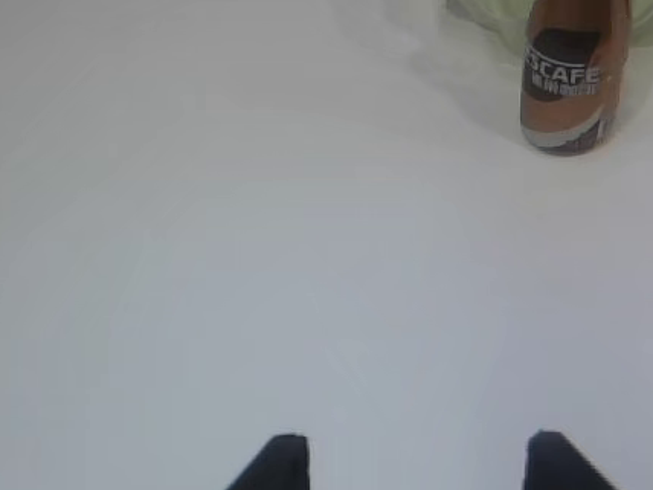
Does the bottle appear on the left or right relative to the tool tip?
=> Right, I think.
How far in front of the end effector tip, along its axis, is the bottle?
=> Around 12.6 inches to go.
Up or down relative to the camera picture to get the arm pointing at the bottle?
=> I'd say up.
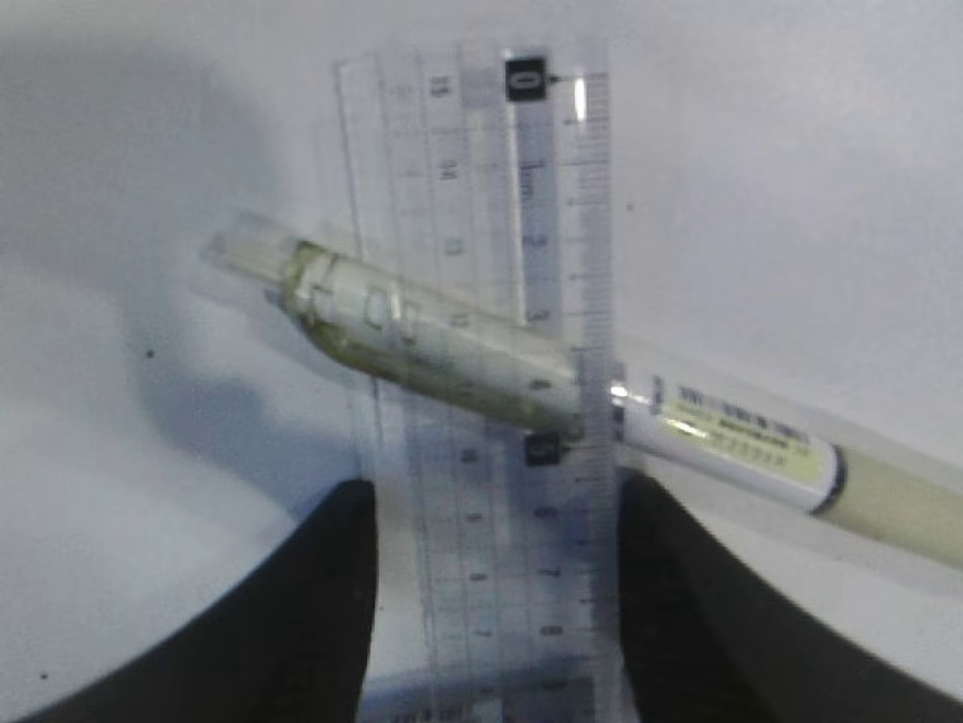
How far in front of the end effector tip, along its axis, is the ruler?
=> Around 0.2 inches to go.
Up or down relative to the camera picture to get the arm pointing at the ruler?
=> I'd say up.
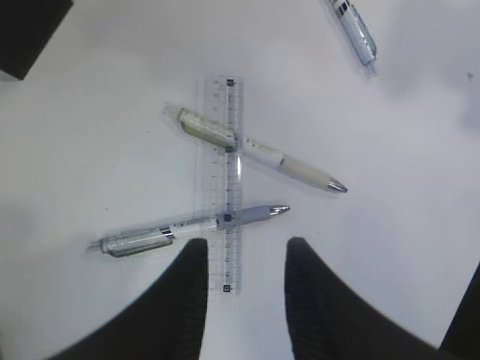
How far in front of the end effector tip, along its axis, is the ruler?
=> Around 6.2 inches to go.
